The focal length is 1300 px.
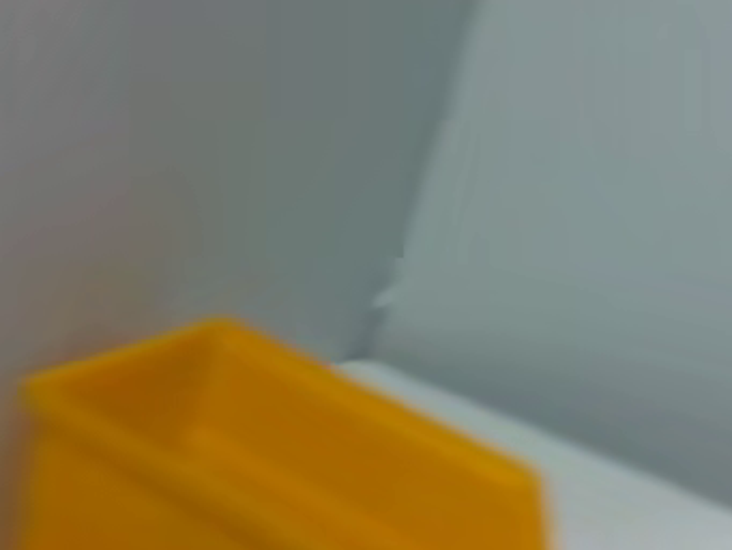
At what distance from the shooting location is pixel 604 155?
3.030 feet

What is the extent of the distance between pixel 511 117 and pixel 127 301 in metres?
0.392

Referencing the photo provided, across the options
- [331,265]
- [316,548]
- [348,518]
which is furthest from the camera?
[331,265]

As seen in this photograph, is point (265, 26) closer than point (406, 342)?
Yes

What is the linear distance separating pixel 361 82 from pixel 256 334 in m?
0.209

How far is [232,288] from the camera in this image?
733 millimetres

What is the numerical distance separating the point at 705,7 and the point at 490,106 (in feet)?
0.529

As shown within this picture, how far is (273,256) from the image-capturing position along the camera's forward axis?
76.7 cm

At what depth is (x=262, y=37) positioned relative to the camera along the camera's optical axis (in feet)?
2.145

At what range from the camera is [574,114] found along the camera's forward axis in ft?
3.019

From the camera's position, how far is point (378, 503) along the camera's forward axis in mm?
621

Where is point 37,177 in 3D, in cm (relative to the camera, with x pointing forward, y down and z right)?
(52.6, -3.9, -13.1)

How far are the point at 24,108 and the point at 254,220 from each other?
0.234m

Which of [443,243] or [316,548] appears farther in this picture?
[443,243]

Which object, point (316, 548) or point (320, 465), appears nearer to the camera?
point (316, 548)

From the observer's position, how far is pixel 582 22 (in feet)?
2.957

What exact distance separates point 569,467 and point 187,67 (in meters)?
0.430

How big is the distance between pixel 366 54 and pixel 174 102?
0.208 meters

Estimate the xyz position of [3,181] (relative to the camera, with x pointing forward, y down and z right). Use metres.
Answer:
(0.507, -0.036, -0.140)

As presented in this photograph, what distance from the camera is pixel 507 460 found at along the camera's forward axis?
1.932 feet

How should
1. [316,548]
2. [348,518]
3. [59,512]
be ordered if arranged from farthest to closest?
[348,518] → [59,512] → [316,548]

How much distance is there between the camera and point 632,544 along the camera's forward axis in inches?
31.91

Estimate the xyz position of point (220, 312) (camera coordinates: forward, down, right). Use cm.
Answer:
(72.7, 2.1, -8.1)
